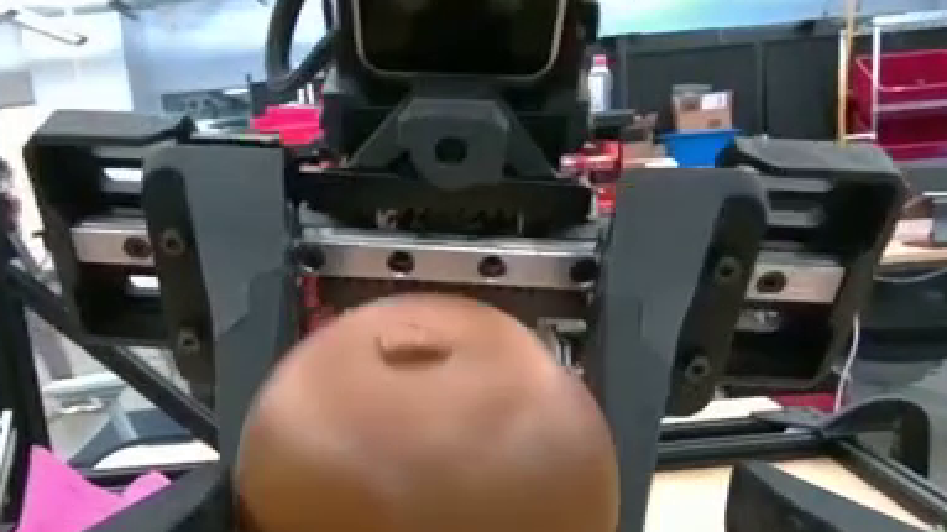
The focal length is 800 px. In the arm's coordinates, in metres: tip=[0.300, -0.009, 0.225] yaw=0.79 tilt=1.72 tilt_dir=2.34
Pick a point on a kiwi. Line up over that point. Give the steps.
Kiwi: pixel (421, 520)
Spot straight below the gripper: (477, 497)
Gap right in the picture ≈ -0.008 m
Gap up in the picture ≈ -0.018 m
Picture right, in the arm's axes = (cos(yaw), sin(yaw)) = (cos(0.79), sin(0.79)) = (0.704, 0.710)
Picture up, in the arm's axes = (-sin(yaw), cos(yaw)) = (-0.710, 0.704)
Move = gap right · picture right + gap up · picture up = -0.008 · (0.704, 0.710) + (-0.018) · (-0.710, 0.704) = (0.007, -0.018) m
New position = tip + move = (0.300, -0.009) + (0.007, -0.018) = (0.307, -0.027) m
Length of the move = √(0.007² + (-0.018)²) = 0.019 m
Lined up to begin with (within 0.02 m)? 0.019 < 0.02, so yes
